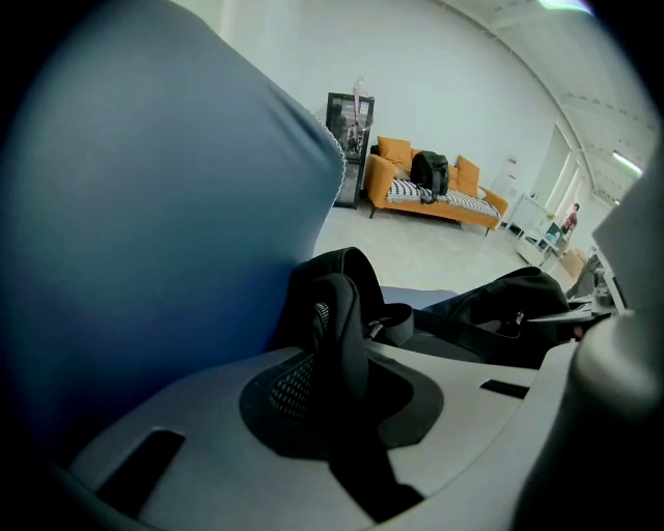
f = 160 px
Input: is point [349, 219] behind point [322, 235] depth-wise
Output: yes
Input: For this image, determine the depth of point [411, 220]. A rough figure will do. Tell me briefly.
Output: 5 ft, roughly.
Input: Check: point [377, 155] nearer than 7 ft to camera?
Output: yes
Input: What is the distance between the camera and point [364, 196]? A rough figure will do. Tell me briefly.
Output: 6 ft.
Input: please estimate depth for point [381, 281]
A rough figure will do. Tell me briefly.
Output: 3 ft, roughly.
